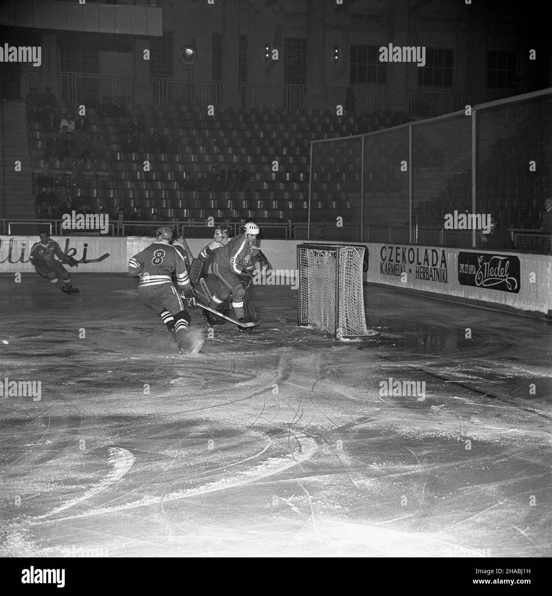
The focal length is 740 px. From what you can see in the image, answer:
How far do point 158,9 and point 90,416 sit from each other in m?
25.6

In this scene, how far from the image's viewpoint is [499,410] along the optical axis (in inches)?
266

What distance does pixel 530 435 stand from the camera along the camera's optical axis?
597 cm

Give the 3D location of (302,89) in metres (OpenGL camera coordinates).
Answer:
(1.14, 9.05, -32.22)

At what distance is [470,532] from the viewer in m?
4.10

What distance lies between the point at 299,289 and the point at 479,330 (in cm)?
293

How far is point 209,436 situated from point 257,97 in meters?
28.6

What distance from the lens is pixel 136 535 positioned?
4.03 m

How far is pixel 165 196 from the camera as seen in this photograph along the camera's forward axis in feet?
85.4

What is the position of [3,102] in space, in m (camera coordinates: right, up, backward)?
(-10.55, 7.57, -28.70)

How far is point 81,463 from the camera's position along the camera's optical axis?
17.1ft

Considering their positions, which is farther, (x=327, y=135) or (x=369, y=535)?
(x=327, y=135)

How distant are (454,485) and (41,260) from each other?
44.5 ft

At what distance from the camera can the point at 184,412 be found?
6629 mm

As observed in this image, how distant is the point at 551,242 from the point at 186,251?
6.29 meters

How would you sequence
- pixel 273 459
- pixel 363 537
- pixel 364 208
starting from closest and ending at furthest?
pixel 363 537, pixel 273 459, pixel 364 208

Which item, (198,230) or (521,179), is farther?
(198,230)

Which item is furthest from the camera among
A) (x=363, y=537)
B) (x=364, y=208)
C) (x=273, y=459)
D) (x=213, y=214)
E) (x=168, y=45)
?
(x=168, y=45)

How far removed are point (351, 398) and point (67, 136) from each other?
72.9 ft

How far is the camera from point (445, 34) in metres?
34.9

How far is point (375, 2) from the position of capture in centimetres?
3397

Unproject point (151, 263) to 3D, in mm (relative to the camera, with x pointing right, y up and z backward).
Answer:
(-1587, 433, -9422)

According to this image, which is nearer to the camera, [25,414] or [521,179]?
[25,414]
